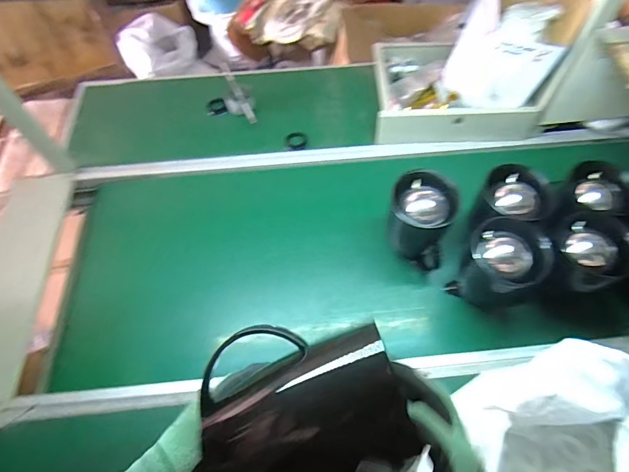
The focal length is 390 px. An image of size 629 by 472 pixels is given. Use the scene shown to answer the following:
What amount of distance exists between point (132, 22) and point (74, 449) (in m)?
2.176

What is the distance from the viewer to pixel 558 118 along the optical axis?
0.948m

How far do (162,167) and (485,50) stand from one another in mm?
805

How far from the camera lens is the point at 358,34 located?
5.081 ft

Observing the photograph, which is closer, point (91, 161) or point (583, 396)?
point (583, 396)

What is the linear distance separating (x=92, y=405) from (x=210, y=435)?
0.510 m

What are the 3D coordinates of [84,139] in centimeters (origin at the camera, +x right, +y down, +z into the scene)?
(-63.5, -26.6, 111.1)

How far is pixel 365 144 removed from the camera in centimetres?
105.5

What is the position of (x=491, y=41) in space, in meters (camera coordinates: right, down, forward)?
(0.372, -0.407, 0.806)

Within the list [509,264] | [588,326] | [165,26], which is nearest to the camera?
[509,264]

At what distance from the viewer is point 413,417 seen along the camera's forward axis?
0.309 metres

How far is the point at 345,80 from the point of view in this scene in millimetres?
1121

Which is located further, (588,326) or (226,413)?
(588,326)

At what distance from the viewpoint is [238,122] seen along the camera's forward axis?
3.558 ft

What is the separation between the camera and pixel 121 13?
2189 millimetres

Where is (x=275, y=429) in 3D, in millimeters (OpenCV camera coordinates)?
(-36, 183, 374)

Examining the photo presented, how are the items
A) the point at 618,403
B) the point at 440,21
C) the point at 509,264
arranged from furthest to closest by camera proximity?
the point at 440,21
the point at 509,264
the point at 618,403

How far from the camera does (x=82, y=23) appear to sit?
2214 millimetres

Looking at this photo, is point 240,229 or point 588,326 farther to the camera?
point 240,229

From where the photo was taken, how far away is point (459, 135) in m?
1.014

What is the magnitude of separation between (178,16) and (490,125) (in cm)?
196.0

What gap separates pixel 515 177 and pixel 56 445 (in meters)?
0.986

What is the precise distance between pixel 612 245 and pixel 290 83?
0.874 m
